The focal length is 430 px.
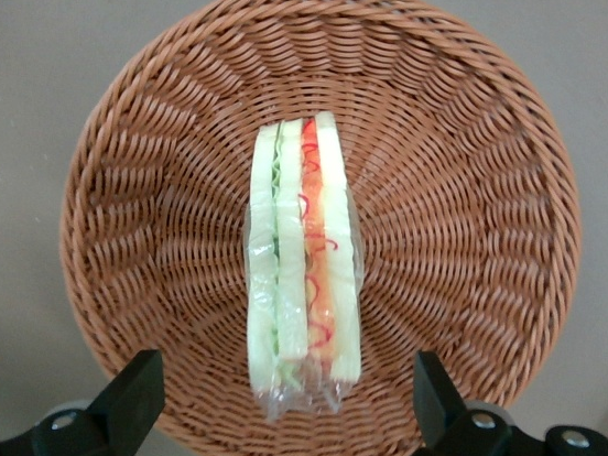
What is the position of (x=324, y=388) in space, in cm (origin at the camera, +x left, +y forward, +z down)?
(-0.9, 18.0, 6.7)

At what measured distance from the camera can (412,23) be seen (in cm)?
21.1

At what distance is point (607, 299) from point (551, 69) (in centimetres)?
16.7

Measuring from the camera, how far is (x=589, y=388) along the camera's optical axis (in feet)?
1.019

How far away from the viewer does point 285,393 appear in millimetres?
177

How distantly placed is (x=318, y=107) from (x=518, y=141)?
119 millimetres

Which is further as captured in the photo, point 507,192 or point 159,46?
point 507,192

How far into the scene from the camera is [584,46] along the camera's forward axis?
0.264 metres

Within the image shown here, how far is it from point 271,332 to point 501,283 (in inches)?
6.51

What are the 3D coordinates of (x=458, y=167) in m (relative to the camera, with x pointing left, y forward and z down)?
(-0.100, 0.270, -0.039)

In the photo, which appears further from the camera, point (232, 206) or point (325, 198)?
point (232, 206)

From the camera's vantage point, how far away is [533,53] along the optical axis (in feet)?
0.874

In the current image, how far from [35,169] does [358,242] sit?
222 millimetres

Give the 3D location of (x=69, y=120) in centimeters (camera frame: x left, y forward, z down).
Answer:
(15.4, 28.6, -7.1)

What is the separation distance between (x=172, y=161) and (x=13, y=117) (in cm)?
11.1

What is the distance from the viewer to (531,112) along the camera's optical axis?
0.219 m

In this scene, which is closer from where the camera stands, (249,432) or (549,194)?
(549,194)

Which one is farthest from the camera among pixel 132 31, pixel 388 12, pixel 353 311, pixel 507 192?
pixel 132 31

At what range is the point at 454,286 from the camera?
0.284m

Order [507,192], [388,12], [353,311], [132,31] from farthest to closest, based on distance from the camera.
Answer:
[132,31]
[507,192]
[388,12]
[353,311]

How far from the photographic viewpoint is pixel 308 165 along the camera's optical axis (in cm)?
21.3

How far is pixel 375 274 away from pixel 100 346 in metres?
0.176

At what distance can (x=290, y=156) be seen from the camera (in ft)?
0.712
